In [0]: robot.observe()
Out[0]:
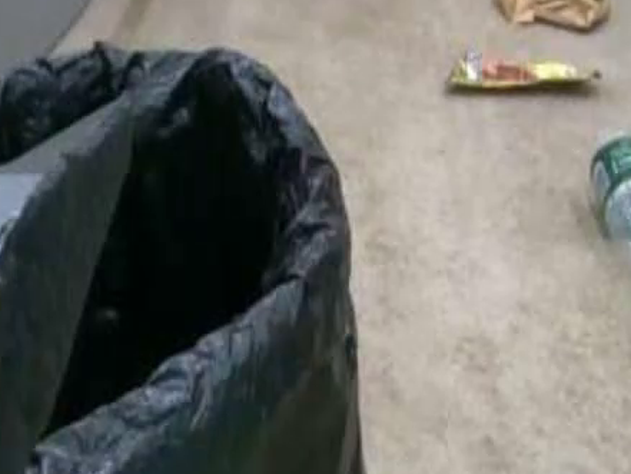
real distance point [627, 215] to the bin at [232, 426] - 551 millimetres
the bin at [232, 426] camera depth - 237 millimetres
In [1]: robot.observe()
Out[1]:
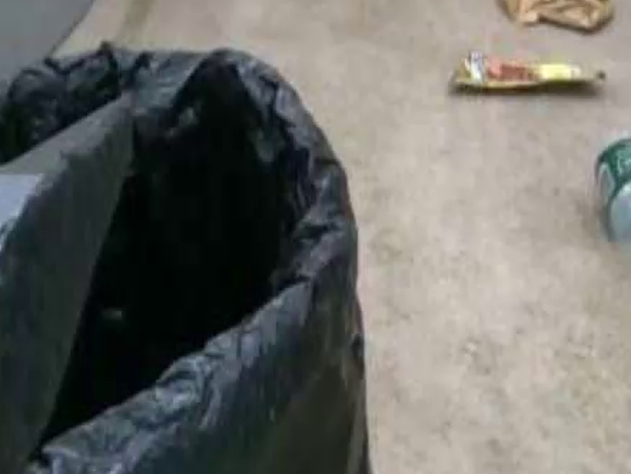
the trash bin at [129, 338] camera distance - 464 millimetres
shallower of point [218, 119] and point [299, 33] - point [218, 119]
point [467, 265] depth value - 705 millimetres
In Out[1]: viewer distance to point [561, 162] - 811 millimetres
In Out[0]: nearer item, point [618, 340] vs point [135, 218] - point [135, 218]
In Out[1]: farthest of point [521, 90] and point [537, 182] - point [521, 90]
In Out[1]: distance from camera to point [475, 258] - 711 millimetres
